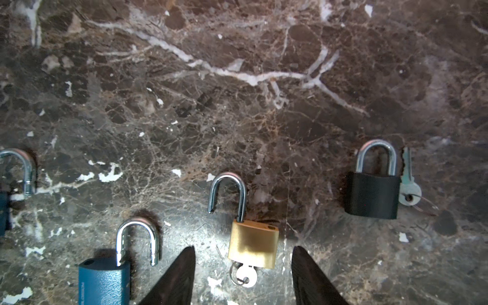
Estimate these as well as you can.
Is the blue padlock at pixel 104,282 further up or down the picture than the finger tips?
Down

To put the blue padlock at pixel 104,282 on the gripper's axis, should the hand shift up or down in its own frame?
Down

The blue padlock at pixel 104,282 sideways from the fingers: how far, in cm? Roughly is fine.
10 centimeters left

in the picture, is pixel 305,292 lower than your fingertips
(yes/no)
Yes

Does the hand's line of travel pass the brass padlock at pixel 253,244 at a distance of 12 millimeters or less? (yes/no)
No

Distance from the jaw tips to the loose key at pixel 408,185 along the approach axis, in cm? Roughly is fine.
Around 4 centimeters

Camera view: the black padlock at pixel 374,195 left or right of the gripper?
Right

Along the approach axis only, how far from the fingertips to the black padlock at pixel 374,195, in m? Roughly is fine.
Around 0.03 meters

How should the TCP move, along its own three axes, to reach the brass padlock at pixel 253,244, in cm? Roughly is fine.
1 centimeter right, then 2 centimeters down, then 2 centimeters forward

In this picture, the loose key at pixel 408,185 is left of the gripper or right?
Right

